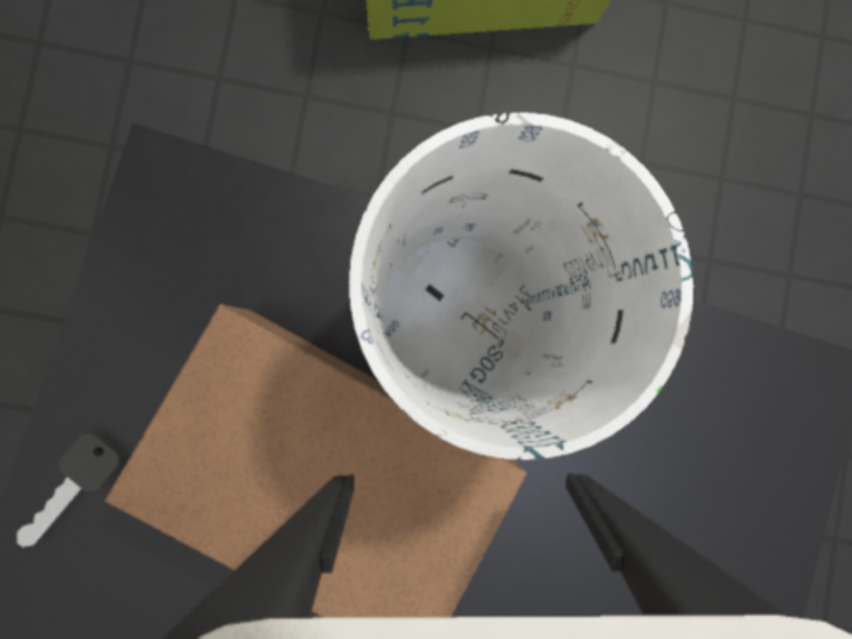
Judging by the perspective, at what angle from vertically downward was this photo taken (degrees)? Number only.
4
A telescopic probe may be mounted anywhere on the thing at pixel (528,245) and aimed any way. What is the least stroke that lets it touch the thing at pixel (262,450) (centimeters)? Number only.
0.7
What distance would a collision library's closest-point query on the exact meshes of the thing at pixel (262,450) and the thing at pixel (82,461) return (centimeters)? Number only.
1.4
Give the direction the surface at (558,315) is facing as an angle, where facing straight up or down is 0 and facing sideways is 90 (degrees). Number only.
89
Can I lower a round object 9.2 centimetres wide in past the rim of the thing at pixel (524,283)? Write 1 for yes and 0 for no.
0
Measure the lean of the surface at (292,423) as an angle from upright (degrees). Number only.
90
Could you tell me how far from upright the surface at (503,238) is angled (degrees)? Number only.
1
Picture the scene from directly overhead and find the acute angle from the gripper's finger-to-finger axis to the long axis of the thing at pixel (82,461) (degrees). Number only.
51
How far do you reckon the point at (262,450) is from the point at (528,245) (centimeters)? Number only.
11.6
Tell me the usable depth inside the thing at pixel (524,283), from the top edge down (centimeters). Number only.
10.7
